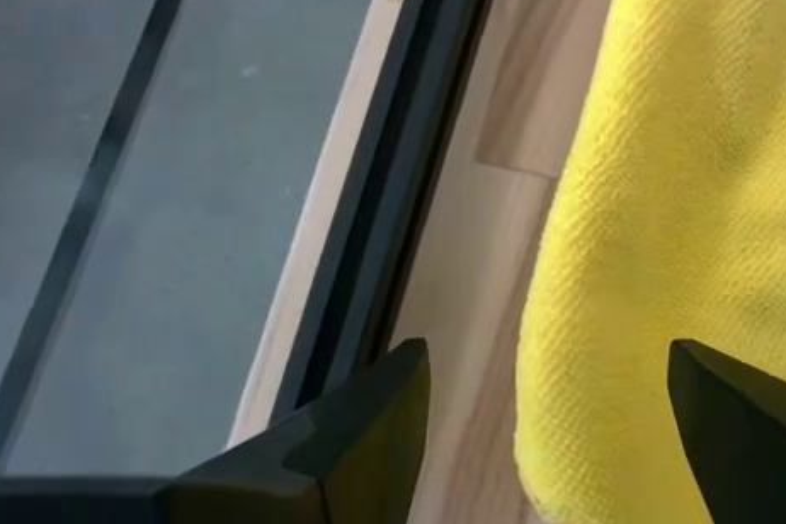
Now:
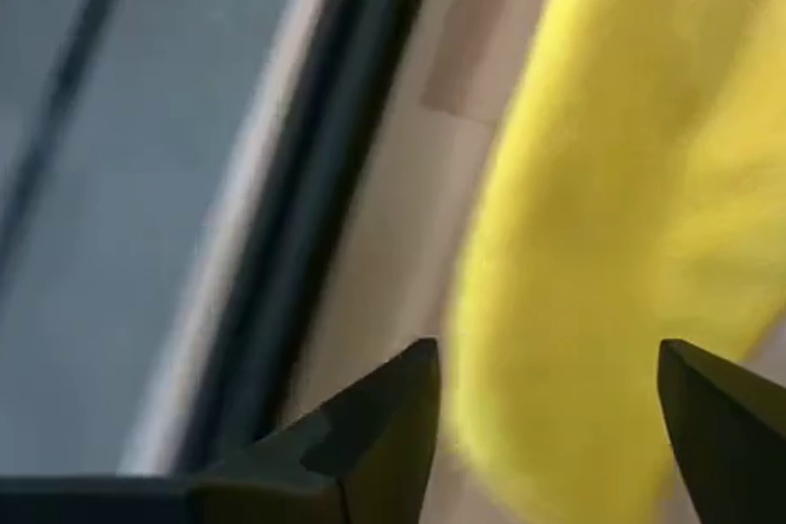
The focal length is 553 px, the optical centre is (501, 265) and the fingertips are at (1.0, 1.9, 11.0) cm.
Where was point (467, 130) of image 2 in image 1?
[519, 183]
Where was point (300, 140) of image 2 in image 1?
[364, 194]
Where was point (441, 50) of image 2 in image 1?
[493, 108]
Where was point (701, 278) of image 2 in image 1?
[752, 316]
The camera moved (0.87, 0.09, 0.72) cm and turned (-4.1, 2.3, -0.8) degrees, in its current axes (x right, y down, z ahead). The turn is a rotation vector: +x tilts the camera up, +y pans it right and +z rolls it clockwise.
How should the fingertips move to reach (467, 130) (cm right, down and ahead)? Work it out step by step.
In image 1: (519, 183)
Lens distortion: small
Corrected for the turn = (519, 183) rotated by (4.1, -2.3, 0.8) degrees = (498, 142)
Disparity in x = 498 - 467 = 31 px
Pixels from centre = 498 - 501 = -3 px
Depth = (focal length · move right - pixels from centre · move ahead) / disparity = (553 · 0.87 - (-3) · 0.72) / 31 = (481.11 - (-2.16)) / 31 = 483.27 / 31 = 15.6 cm
Right of the camera = (x - centre x) · depth / focal length = (467 - 501) · 15.6 / 553 = -1.0 cm
Down from the camera = (y - centre y) · depth / focal length = (130 - 265) · 15.6 / 553 = -3.8 cm
Offset = (right, down, depth) - fingertips = (-1.0, -3.8, 15.6) - (1.0, 1.9, 11.0) = (-2.0, -5.7, 4.6) cm
Would the fingertips close on that exact spot? no
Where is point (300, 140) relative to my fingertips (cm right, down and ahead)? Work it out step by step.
In image 1: (364, 194)
Lens distortion: small
Corrected for the turn = (364, 194) rotated by (4.1, -2.3, 0.8) degrees = (340, 150)
Disparity in x = 340 - 300 = 40 px
Pixels from centre = 340 - 501 = -161 px
Depth = (focal length · move right - pixels from centre · move ahead) / disparity = (553 · 0.87 - (-161) · 0.72) / 40 = (481.11 - (-115.92)) / 40 = 597.03 / 40 = 14.9 cm
Right of the camera = (x - centre x) · depth / focal length = (300 - 501) · 14.9 / 553 = -5.4 cm
Down from the camera = (y - centre y) · depth / focal length = (140 - 265) · 14.9 / 553 = -3.4 cm
Offset = (right, down, depth) - fingertips = (-5.4, -3.4, 14.9) - (1.0, 1.9, 11.0) = (-6.4, -5.3, 3.9) cm
Would the fingertips close on that exact spot? no
